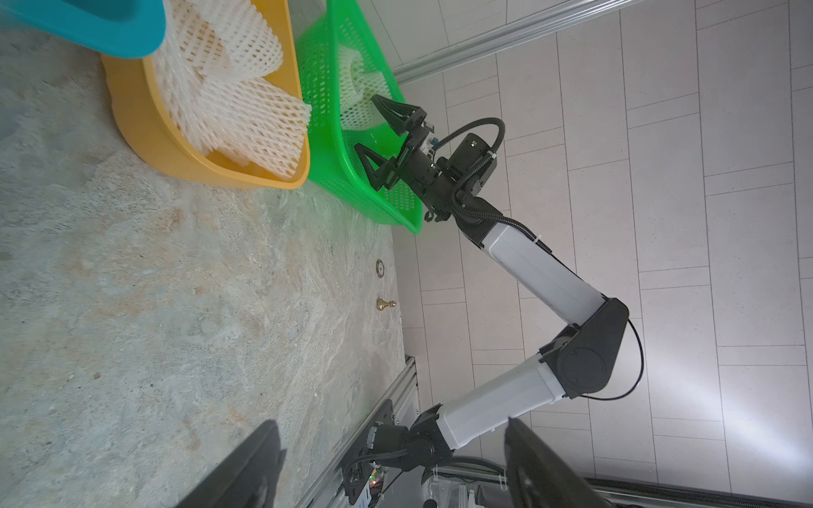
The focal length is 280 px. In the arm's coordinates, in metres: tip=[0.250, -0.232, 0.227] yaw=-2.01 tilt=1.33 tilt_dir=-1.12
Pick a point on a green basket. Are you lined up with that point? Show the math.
Green basket: at (337, 170)
Spot straight below the gripper: (58, 412)
Gap right in the image ≈ 0.146 m
Gap up in the image ≈ 0.255 m
Image right, in the arm's axes = (cos(yaw), sin(yaw)) = (cos(-2.01), sin(-2.01)) = (-0.425, -0.905)
Image up, in the arm's axes = (-sin(yaw), cos(yaw)) = (0.905, -0.425)
Move = gap right × image right + gap up × image up = 0.146 × (-0.425, -0.905) + 0.255 × (0.905, -0.425) = (0.169, -0.241) m
New position = tip + move = (0.250, -0.232) + (0.169, -0.241) = (0.419, -0.473) m
Distance to move = √(0.169² + (-0.241)²) = 0.294 m
Lined up (within 0.02 m)? 0.294 ≥ 0.02, so no
